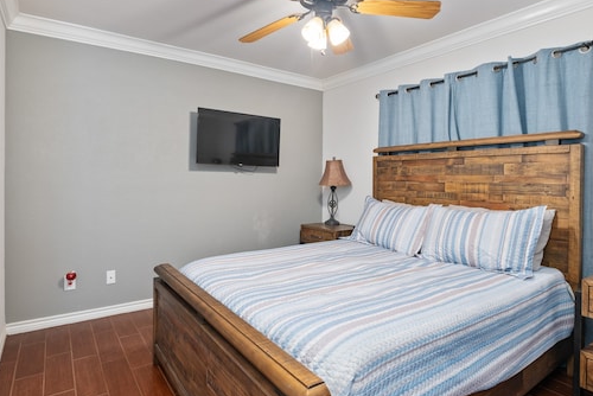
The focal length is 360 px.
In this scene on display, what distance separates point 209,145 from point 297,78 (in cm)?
143

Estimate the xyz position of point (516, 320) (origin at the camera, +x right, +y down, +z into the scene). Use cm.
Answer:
(111, 62, 186)

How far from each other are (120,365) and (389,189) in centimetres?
273

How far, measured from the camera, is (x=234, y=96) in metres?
3.78

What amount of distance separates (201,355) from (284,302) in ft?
1.60

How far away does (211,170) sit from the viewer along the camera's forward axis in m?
3.65

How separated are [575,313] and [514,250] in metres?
0.44

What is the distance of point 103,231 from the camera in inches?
121

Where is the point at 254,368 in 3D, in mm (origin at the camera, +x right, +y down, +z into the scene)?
(-158, 628, 1315)

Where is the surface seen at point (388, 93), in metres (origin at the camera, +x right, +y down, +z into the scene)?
(0.92, -1.06, 3.65)

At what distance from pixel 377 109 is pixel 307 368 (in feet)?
10.4

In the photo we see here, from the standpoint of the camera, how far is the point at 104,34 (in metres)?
2.98

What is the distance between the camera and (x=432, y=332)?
4.74ft

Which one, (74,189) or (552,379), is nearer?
(552,379)

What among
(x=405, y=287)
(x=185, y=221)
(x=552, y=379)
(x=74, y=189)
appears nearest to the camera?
(x=405, y=287)

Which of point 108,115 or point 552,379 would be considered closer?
point 552,379

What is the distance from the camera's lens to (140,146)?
3225 millimetres

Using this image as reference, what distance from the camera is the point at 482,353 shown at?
1.65 meters

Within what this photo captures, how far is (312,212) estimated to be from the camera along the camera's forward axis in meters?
4.51

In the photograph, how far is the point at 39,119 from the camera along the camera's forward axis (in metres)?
2.77

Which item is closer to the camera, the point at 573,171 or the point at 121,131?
the point at 573,171

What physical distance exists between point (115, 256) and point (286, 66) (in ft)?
8.51

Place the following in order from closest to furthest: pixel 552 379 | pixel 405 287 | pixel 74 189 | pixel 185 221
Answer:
pixel 405 287, pixel 552 379, pixel 74 189, pixel 185 221
